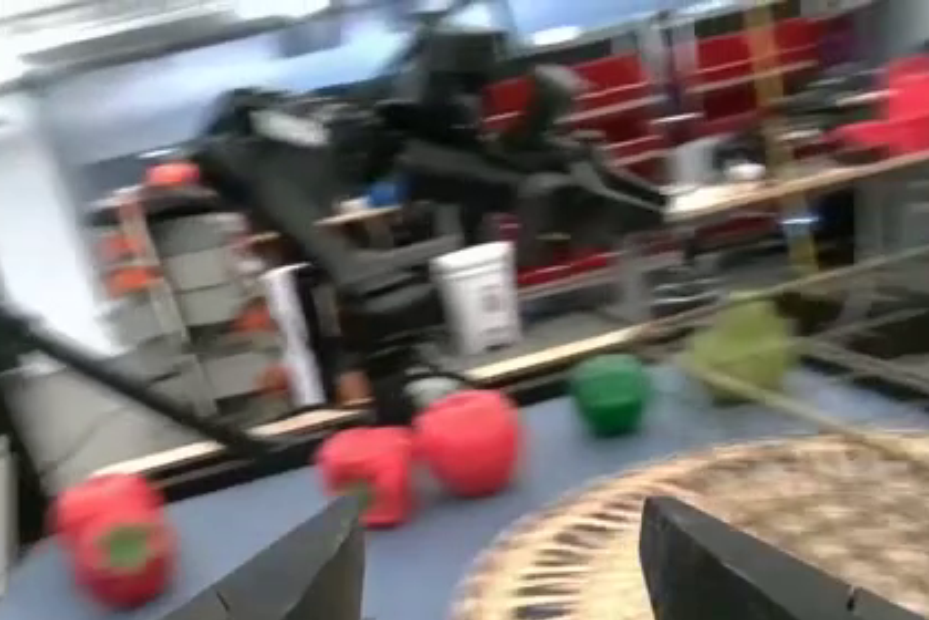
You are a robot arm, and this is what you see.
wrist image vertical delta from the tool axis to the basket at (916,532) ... Down 13.6 centimeters.
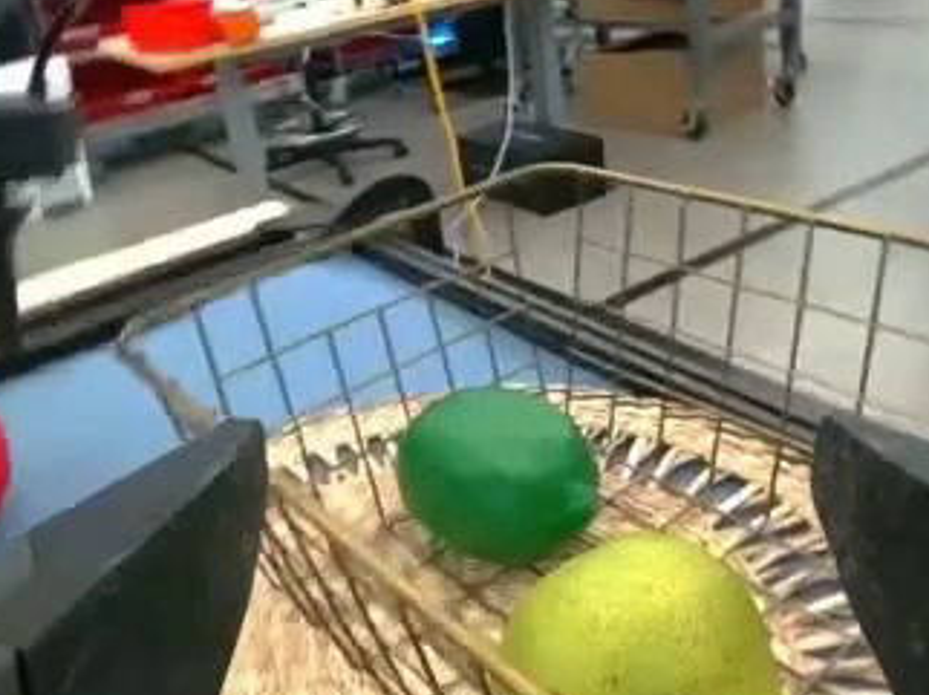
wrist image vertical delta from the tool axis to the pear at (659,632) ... Down 10.8 centimeters.
